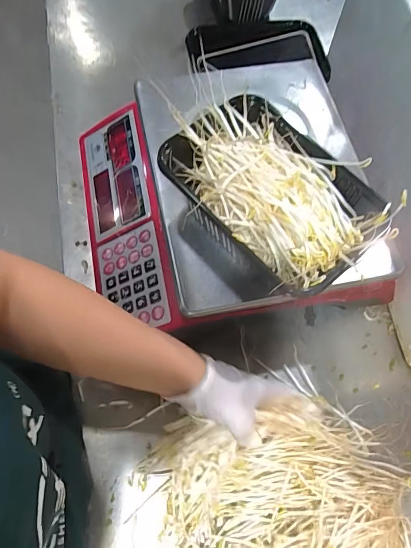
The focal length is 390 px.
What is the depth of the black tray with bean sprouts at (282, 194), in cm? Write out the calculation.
Opposite edges: (167, 101), (342, 272)
True size ≈ 21.3 cm
Size in the image = sqrt((342 - 167)^2 + (272 - 101)^2) = 245 px
Depth = focal length * true size / size in the image = 390 * 21.3 / 245 = 33.9 cm
